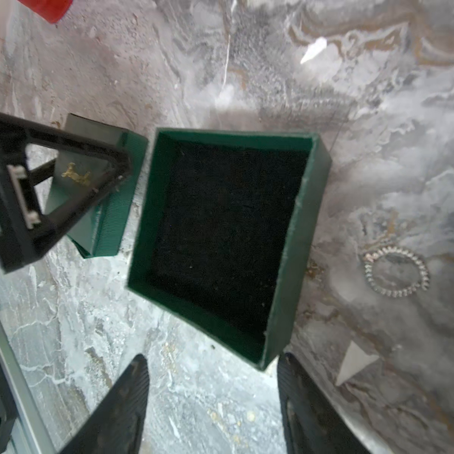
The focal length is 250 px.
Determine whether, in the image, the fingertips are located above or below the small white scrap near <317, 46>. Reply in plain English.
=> In the image, the fingertips are below the small white scrap near <317, 46>.
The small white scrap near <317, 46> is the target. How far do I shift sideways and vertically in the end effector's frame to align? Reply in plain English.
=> Aligning the claw with the small white scrap near <317, 46> in the tool frame takes 47 mm to the right and 105 mm up.
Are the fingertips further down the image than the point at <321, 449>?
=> No.
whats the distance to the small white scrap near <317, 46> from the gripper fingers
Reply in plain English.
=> Straight-line range from the fingertips to the small white scrap near <317, 46>: 141 mm.
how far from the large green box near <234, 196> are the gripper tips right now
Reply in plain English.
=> The large green box near <234, 196> lies roughly 74 mm from the fingertips.
